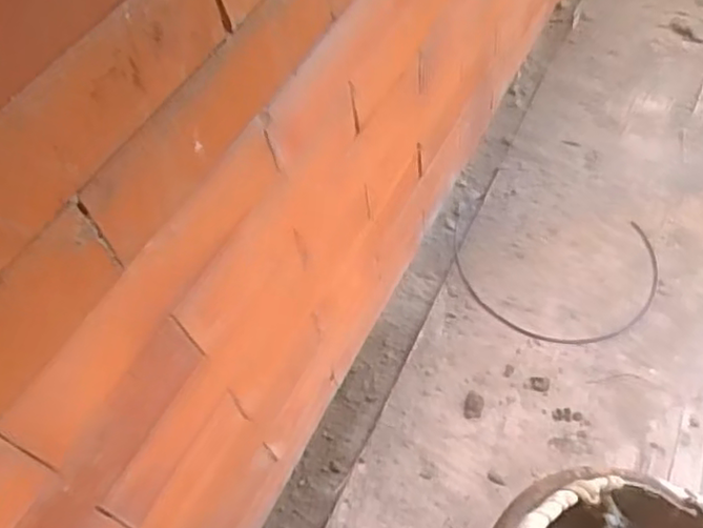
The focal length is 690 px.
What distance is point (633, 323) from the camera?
791 millimetres

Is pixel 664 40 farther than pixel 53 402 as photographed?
Yes

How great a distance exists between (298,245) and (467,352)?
0.316 m

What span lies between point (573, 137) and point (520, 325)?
32.0 centimetres

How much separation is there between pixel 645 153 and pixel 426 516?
22.69 inches

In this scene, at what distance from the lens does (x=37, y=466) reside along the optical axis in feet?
1.250

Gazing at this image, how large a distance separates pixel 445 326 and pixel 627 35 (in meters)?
0.603

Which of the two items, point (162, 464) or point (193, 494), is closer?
point (162, 464)

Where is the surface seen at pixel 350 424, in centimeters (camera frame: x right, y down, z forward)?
(0.0, 17.9, 77.6)

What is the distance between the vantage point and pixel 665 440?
2.350 feet

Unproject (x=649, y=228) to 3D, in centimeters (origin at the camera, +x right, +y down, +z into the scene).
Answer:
(38.7, -4.6, 86.4)

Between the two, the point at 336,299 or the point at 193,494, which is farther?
the point at 336,299

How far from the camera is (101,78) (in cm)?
31.6

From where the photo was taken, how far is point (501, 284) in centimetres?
84.2

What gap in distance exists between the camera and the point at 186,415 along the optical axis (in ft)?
1.658

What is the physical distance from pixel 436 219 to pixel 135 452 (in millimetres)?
556

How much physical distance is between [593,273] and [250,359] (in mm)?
470

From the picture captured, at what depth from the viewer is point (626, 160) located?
92.7 centimetres

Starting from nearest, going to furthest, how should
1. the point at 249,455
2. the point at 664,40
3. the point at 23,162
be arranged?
the point at 23,162
the point at 249,455
the point at 664,40

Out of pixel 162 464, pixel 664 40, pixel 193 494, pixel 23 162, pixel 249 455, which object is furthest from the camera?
pixel 664 40

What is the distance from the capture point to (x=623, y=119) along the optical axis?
0.967 metres

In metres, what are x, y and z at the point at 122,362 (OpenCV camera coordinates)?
(-0.133, 0.057, 0.412)

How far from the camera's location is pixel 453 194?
937 millimetres
